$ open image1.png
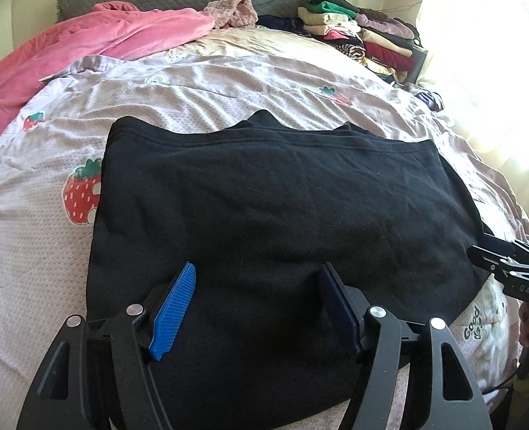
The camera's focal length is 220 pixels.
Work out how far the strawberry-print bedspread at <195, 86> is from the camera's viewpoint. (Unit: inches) 10.6
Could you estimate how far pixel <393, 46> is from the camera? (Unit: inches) 44.8
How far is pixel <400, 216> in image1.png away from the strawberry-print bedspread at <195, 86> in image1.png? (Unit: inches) 11.7
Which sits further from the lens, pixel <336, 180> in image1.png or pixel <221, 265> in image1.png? pixel <336, 180> in image1.png
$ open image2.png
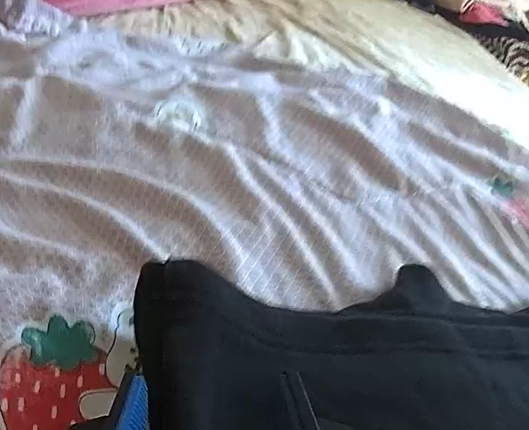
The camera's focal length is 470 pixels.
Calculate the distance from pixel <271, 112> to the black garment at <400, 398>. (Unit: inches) 9.4
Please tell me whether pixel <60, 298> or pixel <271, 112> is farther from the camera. pixel <271, 112>
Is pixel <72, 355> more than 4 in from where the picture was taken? Yes
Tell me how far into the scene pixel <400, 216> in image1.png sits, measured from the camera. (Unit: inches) 6.1
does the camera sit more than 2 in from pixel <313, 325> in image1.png Yes
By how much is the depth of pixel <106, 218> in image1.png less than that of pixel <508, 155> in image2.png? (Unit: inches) 14.9
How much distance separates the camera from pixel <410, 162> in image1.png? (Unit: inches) 9.3
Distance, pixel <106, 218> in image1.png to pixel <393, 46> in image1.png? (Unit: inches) 78.1
